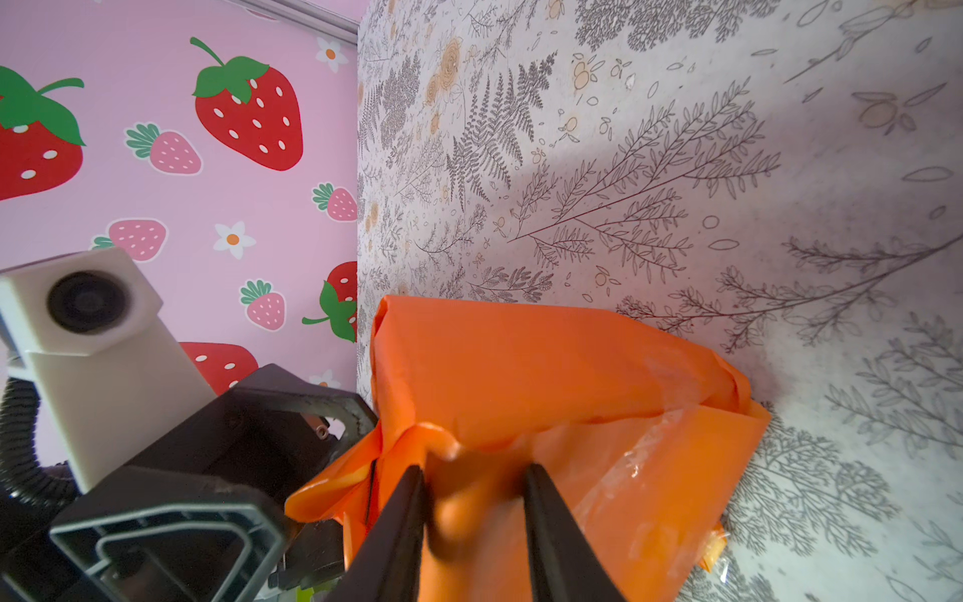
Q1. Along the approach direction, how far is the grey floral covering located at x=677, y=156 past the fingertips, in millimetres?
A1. 116 mm

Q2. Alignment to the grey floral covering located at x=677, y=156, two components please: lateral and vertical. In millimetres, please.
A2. right by 98 mm, up by 71 mm

